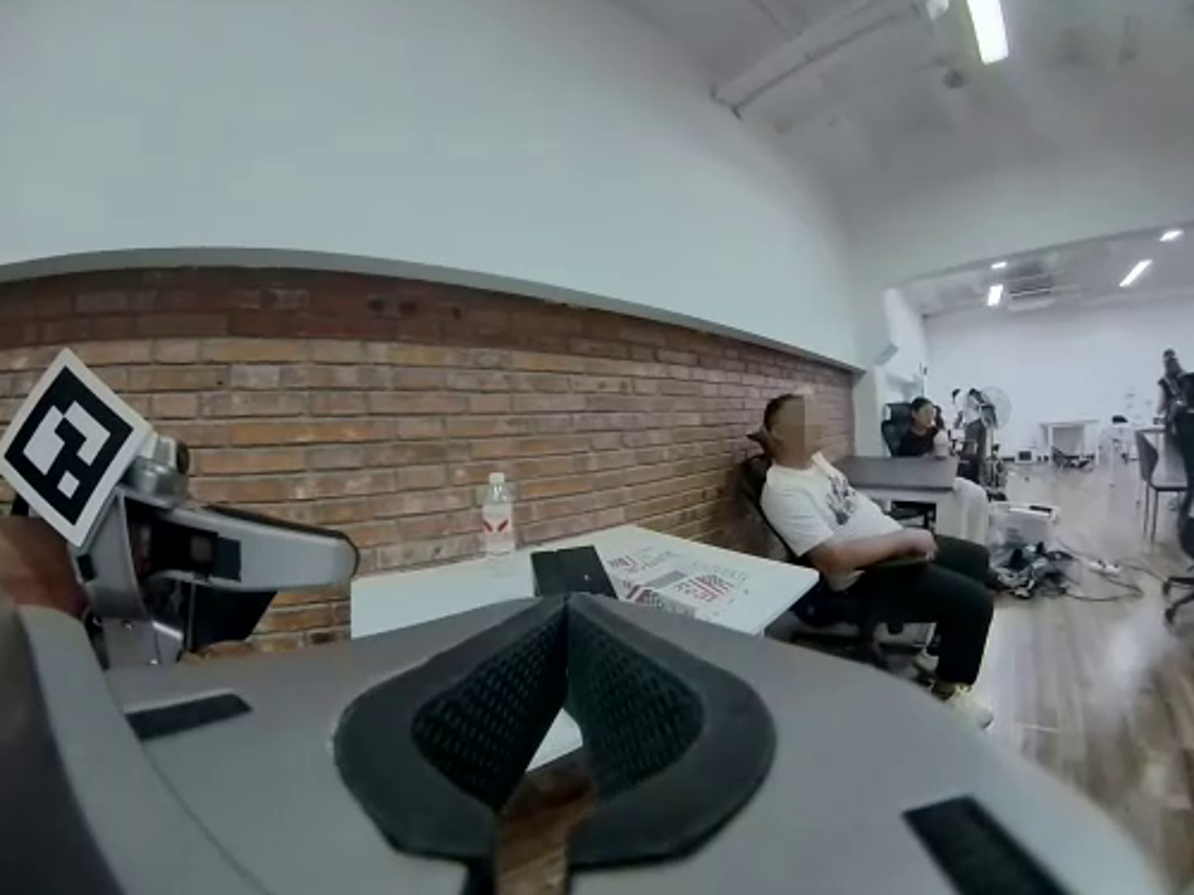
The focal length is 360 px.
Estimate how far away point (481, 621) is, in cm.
8.8
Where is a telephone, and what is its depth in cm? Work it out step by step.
Pixel: (571, 573)
Edge pixels: (533, 570), (605, 570)
Size in pixels = 605 − 533 = 72 px
Physical size ≈ 12.1 cm
Distance = focal length × physical size / size in pixels = 360 × 12.1 / 72 = 60.5 cm
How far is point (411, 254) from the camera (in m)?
0.697
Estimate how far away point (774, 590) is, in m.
0.583
